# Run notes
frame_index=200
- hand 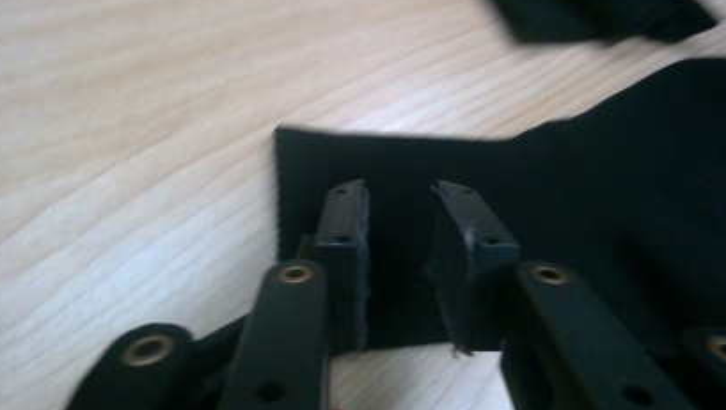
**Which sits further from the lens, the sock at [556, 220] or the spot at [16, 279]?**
sock at [556, 220]

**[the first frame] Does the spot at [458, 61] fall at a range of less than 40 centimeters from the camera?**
Yes.

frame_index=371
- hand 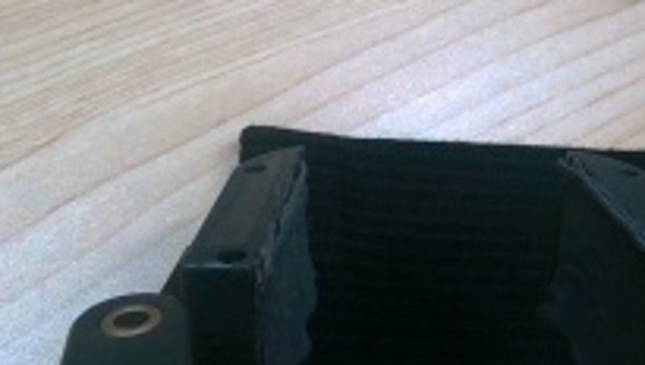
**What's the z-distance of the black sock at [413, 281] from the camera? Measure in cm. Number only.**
10.7

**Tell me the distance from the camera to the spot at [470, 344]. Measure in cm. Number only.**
10.2

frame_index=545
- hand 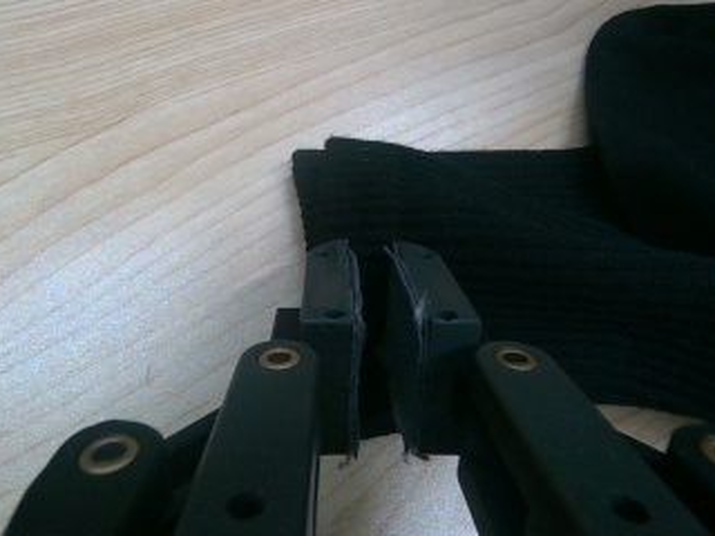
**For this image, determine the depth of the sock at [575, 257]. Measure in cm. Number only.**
11.4

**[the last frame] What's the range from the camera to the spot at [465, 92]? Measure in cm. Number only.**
16.1

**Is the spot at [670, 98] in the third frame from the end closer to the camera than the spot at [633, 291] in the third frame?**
No.

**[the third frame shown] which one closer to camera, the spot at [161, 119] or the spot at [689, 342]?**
spot at [689, 342]

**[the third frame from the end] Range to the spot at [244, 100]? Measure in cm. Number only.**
14.5

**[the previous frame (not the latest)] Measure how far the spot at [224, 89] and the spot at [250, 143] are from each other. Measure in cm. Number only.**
1.5

